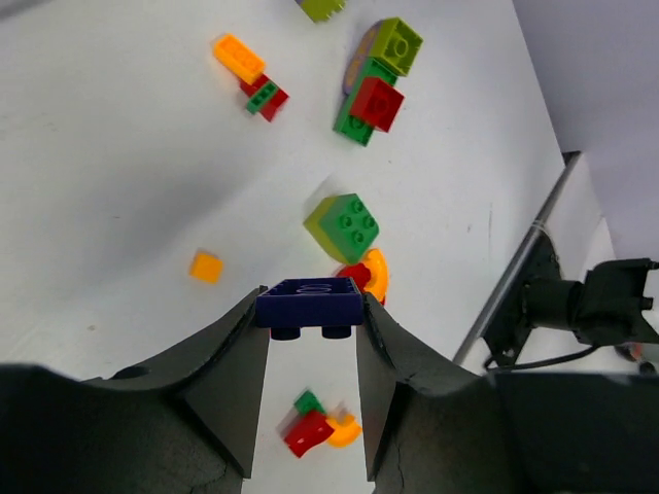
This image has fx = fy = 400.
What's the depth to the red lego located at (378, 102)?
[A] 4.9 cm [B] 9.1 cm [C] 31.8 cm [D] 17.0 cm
[C] 31.8 cm
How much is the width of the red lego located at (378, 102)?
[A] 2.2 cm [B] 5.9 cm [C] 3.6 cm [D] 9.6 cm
[C] 3.6 cm
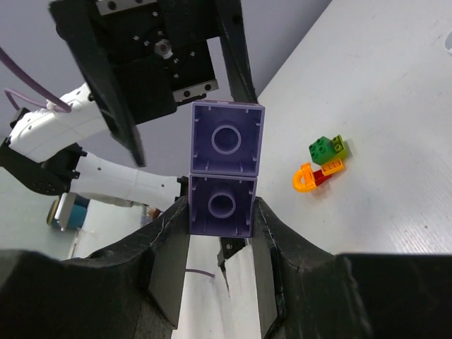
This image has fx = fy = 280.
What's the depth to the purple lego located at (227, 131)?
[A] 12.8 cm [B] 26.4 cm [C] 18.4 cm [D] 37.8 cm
[A] 12.8 cm
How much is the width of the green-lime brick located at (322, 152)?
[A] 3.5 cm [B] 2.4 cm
[A] 3.5 cm
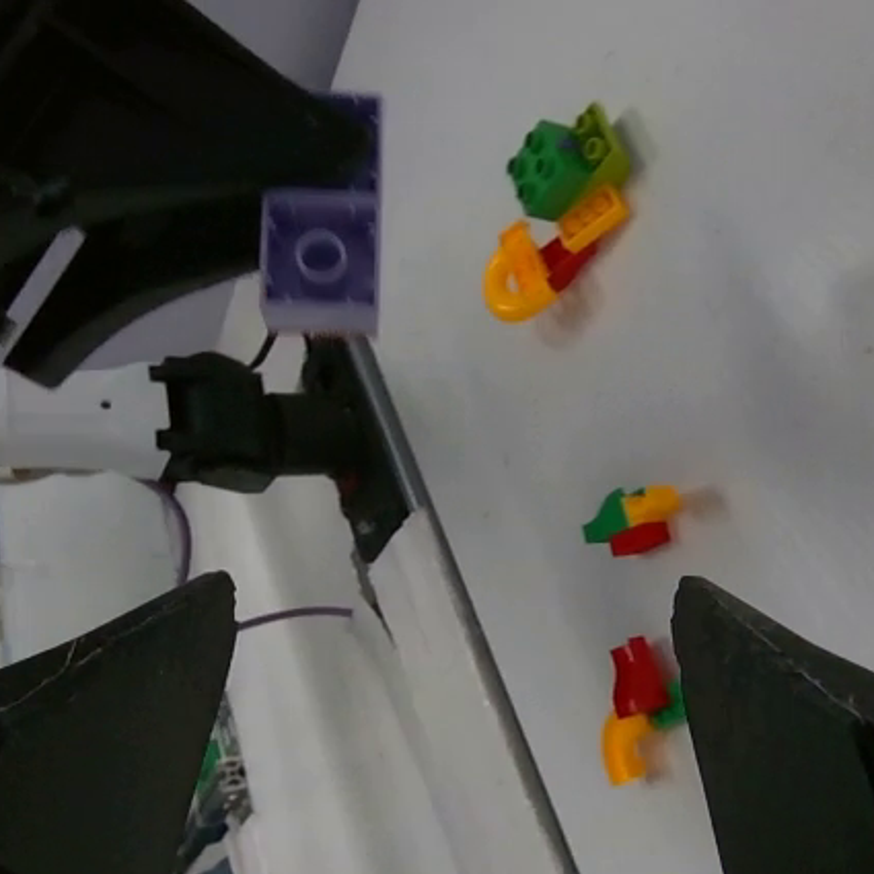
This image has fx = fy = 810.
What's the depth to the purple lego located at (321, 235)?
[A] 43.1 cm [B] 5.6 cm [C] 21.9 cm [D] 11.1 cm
[C] 21.9 cm
